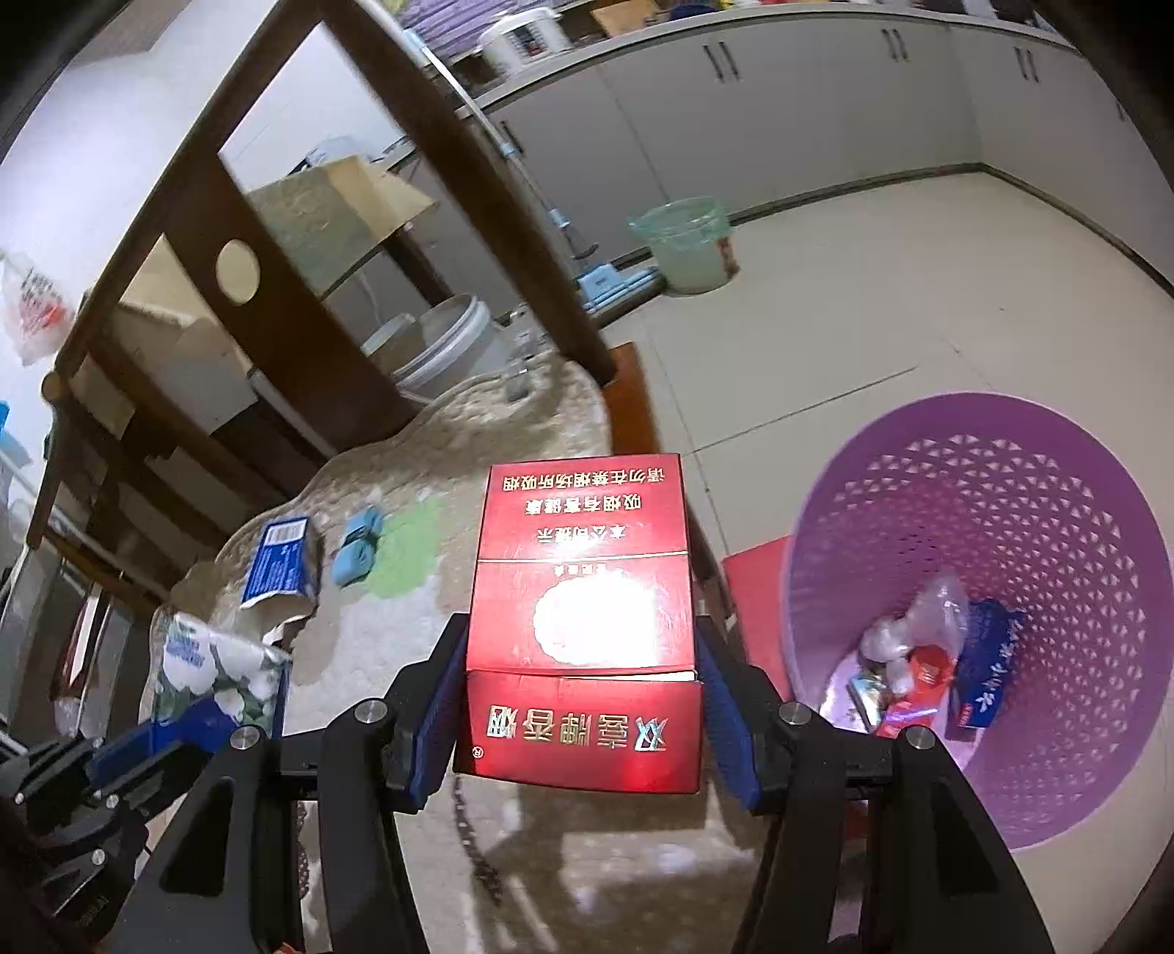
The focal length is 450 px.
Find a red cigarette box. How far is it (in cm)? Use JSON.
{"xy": [585, 690], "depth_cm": 9.4}
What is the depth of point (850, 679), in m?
0.311
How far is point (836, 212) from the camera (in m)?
1.080
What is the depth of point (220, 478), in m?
0.350
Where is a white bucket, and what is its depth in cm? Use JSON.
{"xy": [467, 346], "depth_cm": 84.2}
